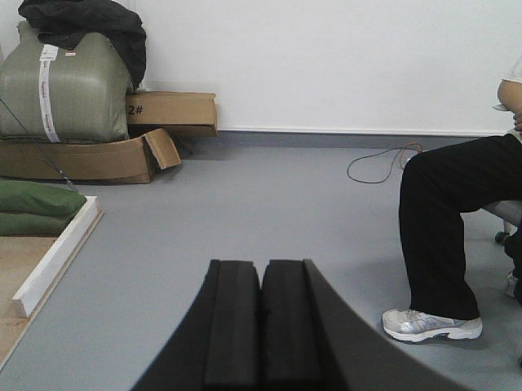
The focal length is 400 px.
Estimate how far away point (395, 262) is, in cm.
158.1
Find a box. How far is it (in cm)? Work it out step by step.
Pixel: (183, 113)
Endpoints: (171, 92), (171, 134)
Size in the image = 134 - 92 = 42 px
Physical size ≈ 25.1 cm
Distance from the camera = focal length × physical size / size in the image = 400 × 25.1 / 42 = 239.0 cm
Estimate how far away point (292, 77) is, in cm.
239.3
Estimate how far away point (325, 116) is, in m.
2.509
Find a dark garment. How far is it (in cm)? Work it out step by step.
Pixel: (450, 181)
Endpoints: (460, 144), (460, 318)
Size in the image = 318 - 144 = 174 px
Physical size ≈ 51.2 cm
Distance from the camera = focal length × physical size / size in the image = 400 × 51.2 / 174 = 117.7 cm
